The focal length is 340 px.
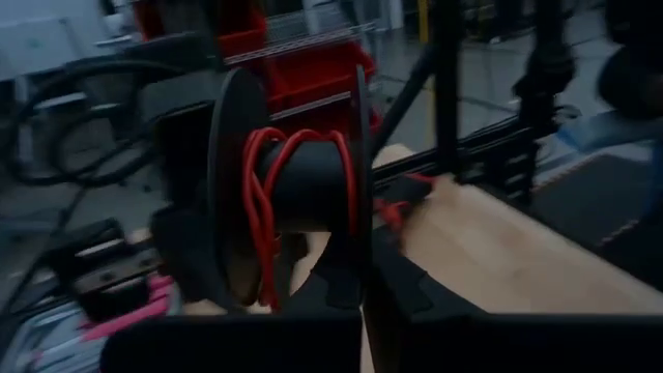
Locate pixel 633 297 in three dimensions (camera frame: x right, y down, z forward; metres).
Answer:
(0.317, 0.115, 0.351)

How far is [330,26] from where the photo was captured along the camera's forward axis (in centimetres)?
198.7

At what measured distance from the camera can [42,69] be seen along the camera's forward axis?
3.722 m

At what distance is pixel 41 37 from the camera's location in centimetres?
363.1

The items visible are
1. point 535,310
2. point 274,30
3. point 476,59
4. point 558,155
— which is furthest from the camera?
point 476,59

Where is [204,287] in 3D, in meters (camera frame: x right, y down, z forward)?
(-0.071, 0.054, 0.185)

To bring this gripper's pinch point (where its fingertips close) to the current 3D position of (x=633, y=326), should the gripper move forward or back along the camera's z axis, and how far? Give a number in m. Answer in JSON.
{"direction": "back", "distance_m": 0.074}

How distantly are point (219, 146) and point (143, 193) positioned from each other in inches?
123.52

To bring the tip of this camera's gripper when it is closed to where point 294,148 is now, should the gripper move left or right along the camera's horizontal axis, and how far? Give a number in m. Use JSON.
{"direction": "left", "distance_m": 0.024}

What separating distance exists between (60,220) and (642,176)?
12.550 feet

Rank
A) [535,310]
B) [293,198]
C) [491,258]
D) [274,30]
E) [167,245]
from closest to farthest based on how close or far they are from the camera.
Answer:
[293,198], [167,245], [535,310], [491,258], [274,30]

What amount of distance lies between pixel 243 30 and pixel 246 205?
5.920 ft

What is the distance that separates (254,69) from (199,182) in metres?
1.710

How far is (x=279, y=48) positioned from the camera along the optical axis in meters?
1.755

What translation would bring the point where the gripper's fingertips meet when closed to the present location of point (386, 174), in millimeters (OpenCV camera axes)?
(92, -47, 535)

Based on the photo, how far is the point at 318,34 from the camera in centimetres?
190.7

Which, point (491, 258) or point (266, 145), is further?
point (491, 258)

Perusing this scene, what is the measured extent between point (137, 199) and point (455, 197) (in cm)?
282.5

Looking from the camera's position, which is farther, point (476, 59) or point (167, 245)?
point (476, 59)

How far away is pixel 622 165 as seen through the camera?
1910 mm

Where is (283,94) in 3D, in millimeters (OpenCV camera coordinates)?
(-269, -505, 1791)

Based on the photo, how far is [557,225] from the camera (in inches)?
18.23

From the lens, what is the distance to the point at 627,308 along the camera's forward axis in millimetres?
343

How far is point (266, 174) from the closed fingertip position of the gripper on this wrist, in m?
0.042

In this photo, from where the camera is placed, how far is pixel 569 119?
70.2 cm

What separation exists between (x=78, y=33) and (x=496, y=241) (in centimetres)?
489.7

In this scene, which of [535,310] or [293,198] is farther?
[535,310]
